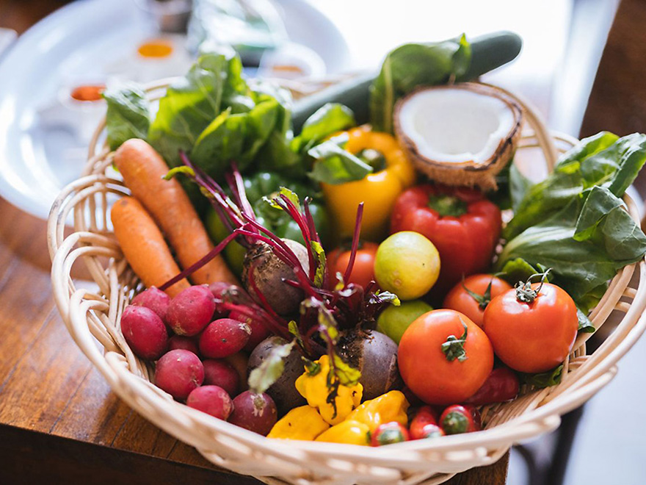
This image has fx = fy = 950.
Q: What's the depth of the red bell pepper at x=451, y=228 in this frame in m? Answer in JSON.
A: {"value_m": 0.726}
Q: how much further back is the green cucumber at x=360, y=86 compared to the spot at pixel x=294, y=390
Report lengths in m. Answer in JSON.
A: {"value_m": 0.180}
Q: Need depth of the halved coconut at x=459, y=132 from the camera. Report lengths in m. Answer in JSON.
A: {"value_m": 0.780}
Q: What's the distance from my viewpoint to the yellow bell pepper at x=370, y=187 in m? Answer in JSON.
A: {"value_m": 0.760}
Q: What's the camera depth reading for the orange carrot at x=170, y=210 in m? Answer in JSON.
A: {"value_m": 0.745}
